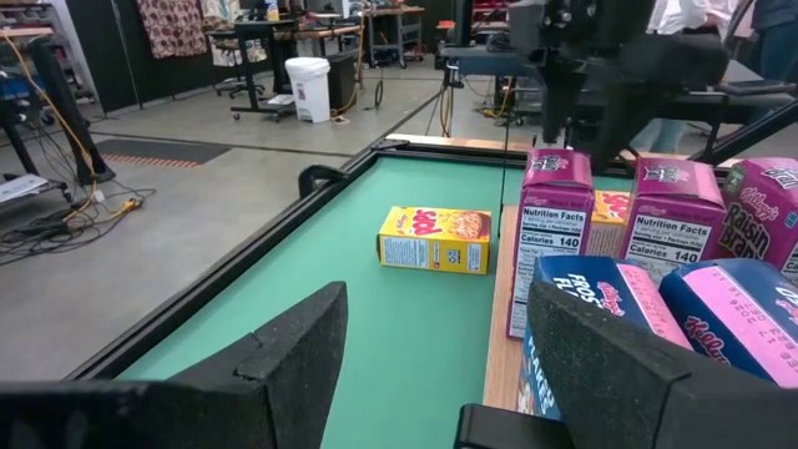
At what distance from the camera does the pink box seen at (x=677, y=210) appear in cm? approx. 21.0 cm
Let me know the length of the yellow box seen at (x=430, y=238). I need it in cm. approx. 11.9 cm
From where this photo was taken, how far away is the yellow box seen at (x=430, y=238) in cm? approx. 43.0 cm
